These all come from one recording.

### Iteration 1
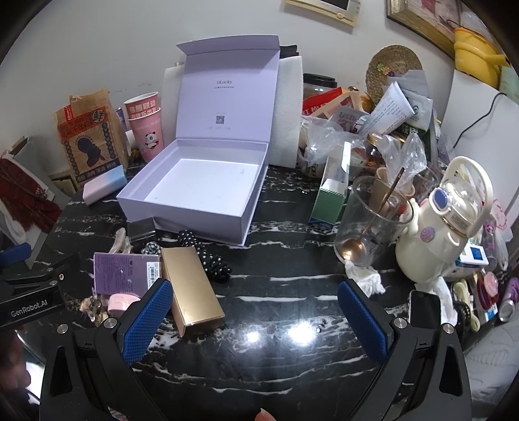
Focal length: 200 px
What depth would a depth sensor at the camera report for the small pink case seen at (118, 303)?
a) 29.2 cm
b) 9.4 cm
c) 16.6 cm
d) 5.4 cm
c
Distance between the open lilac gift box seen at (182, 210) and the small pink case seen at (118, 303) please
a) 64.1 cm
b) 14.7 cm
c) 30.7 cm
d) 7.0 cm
b
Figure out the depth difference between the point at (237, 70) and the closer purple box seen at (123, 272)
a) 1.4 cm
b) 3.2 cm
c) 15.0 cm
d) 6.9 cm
c

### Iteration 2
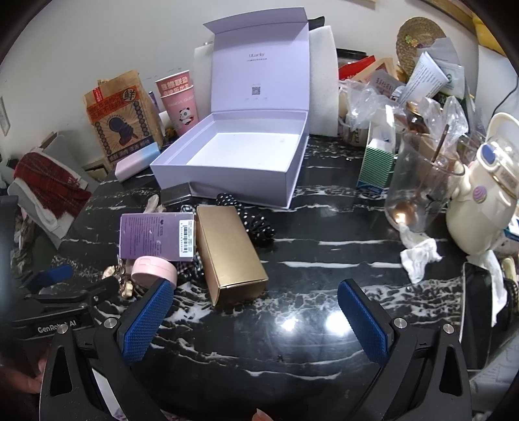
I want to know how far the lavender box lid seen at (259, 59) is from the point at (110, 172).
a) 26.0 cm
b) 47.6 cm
b
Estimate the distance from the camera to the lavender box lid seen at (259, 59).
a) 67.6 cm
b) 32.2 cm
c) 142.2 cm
b
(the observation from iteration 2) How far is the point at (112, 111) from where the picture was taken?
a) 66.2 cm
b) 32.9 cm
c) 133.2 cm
b
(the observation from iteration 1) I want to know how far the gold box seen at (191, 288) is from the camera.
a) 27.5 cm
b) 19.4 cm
b
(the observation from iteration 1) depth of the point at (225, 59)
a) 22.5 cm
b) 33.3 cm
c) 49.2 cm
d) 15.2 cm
b
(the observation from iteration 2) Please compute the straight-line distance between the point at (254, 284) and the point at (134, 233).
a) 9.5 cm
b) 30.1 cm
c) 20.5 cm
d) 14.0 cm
d
